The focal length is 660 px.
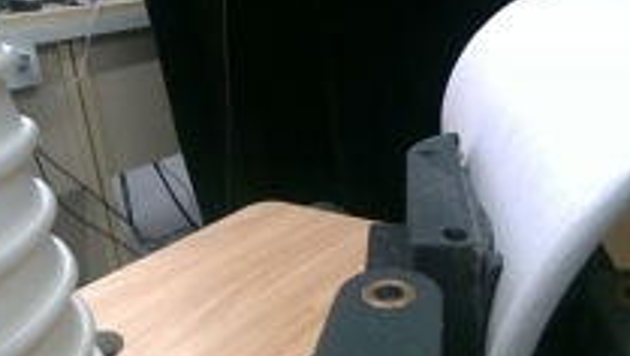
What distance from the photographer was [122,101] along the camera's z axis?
5.487ft

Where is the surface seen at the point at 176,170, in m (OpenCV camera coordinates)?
(-0.382, -0.023, 1.918)

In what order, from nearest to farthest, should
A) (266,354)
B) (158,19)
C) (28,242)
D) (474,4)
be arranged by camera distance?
(28,242) < (266,354) < (474,4) < (158,19)

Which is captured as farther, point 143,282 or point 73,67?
point 73,67

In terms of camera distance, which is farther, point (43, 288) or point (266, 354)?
point (266, 354)

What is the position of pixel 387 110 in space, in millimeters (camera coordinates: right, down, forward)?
(161, -149, 1420)

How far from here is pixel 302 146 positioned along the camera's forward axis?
1.61 meters

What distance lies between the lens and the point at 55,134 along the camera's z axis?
1576 millimetres

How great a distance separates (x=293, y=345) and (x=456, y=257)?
0.36 m

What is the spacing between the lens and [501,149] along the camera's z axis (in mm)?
96

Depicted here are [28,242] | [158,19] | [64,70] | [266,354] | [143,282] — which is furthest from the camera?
[64,70]

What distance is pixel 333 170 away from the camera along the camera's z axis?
1604 millimetres

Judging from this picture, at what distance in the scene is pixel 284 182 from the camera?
1.63 meters

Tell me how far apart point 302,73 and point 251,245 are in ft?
3.35

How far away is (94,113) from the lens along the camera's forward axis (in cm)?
163.0

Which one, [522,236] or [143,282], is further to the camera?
[143,282]

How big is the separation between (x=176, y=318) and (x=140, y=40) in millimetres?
1311

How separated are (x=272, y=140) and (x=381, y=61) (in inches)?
13.65

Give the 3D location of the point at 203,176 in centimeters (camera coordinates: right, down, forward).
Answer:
(-25.2, -0.5, 156.8)

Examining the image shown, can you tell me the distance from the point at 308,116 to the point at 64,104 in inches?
21.77

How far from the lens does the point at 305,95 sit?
5.143ft

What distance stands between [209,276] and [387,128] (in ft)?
3.15

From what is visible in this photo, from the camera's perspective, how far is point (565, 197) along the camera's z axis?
0.07 m
